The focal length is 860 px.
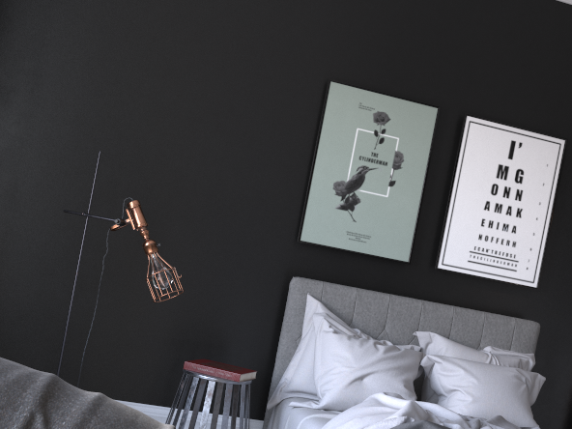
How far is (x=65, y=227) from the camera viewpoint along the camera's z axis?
5.32m

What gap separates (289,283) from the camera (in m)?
5.59

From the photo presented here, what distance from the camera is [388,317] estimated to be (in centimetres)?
555

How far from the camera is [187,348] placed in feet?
17.9

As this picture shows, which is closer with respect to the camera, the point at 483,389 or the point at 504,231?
the point at 483,389

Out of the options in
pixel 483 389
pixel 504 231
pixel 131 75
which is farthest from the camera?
pixel 504 231

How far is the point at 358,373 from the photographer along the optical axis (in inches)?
193

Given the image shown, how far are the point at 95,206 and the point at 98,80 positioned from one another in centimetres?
77

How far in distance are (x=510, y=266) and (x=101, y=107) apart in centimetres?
290

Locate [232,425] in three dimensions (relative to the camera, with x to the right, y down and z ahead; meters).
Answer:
(-0.32, 1.27, 5.11)

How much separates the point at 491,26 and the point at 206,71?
1982 millimetres

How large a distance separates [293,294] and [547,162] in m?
2.03

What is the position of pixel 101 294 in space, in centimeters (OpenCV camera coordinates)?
(-114, 50, 536)

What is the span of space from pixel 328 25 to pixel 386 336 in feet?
6.77

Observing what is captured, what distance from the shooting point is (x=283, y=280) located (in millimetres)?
5588

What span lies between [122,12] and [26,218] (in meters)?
1.39

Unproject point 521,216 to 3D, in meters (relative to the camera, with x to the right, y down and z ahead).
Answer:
(1.63, 0.02, 5.88)

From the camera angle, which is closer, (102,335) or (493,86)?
(102,335)

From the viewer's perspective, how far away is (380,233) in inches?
223

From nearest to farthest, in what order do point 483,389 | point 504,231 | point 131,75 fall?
point 483,389
point 131,75
point 504,231

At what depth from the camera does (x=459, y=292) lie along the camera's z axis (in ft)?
19.1

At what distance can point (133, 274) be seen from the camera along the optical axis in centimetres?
540
